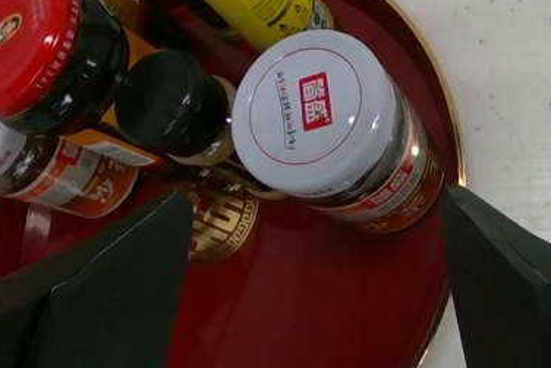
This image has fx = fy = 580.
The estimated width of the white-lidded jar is 5.8 cm.
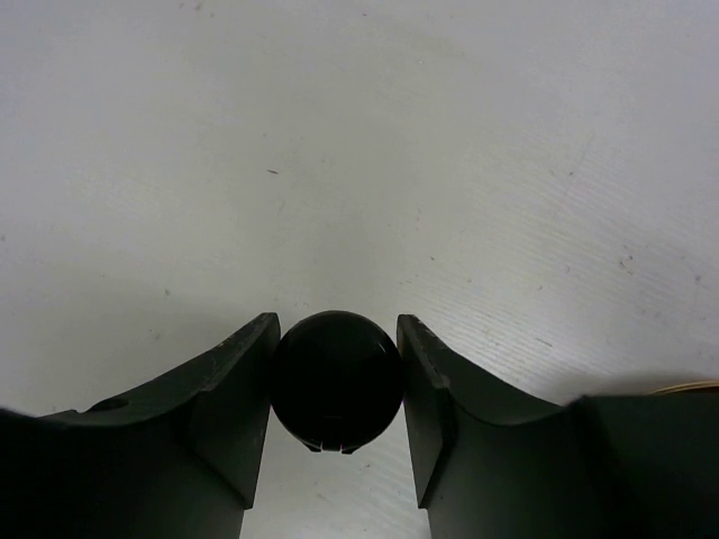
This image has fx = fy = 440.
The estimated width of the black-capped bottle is 3.9 cm.
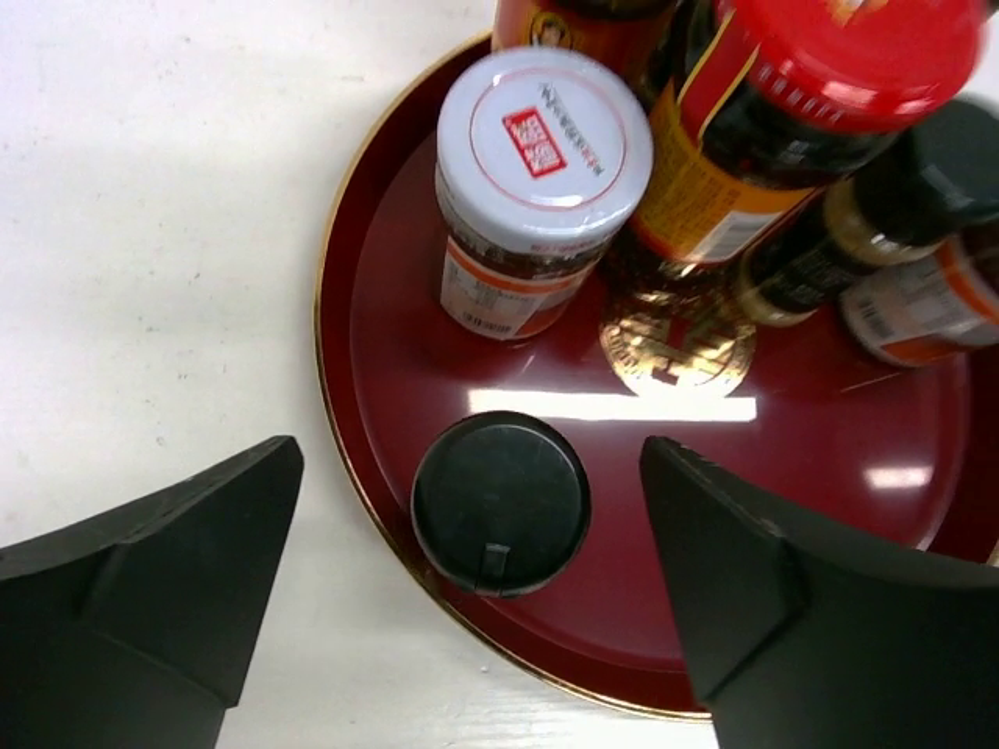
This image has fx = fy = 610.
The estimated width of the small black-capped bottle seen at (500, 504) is 4.1 cm.
